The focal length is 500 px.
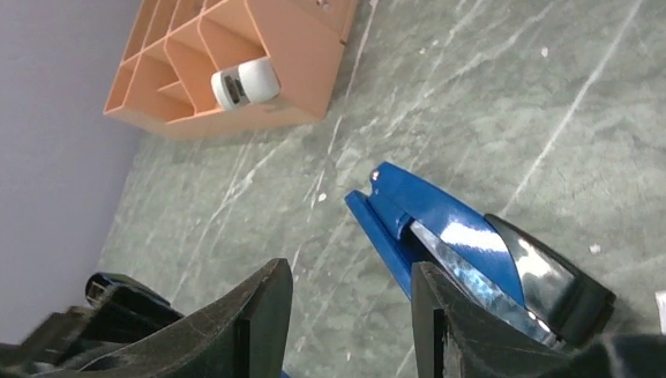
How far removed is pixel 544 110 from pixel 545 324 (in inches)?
4.35

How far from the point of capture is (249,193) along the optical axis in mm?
453

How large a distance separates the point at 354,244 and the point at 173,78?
1.136 feet

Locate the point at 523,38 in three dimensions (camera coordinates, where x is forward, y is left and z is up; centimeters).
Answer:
(26.5, -10.3, 8.1)

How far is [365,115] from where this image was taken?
35.4cm

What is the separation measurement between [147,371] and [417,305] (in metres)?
0.071

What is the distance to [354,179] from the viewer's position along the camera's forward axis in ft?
1.115

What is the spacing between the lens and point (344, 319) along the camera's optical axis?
11.96 inches

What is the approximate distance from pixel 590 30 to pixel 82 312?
0.983ft

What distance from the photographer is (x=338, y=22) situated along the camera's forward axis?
0.401 meters

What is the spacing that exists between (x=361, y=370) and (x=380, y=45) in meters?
0.226

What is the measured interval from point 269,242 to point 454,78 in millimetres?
194

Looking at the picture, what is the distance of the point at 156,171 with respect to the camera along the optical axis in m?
0.677

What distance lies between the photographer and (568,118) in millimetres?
228

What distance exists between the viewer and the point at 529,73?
25.5cm

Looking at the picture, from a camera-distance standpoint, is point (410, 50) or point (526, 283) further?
point (410, 50)

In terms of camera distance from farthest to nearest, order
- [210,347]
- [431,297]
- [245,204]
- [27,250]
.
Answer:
[27,250], [245,204], [431,297], [210,347]

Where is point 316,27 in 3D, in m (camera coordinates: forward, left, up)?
(0.388, 0.012, 0.123)

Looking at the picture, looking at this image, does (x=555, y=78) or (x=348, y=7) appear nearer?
(x=555, y=78)

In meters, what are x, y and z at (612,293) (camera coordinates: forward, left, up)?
(0.176, -0.104, -0.038)

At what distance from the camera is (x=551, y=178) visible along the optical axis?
0.225 metres

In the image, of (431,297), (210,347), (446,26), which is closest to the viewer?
(210,347)

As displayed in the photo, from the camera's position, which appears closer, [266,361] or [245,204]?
[266,361]
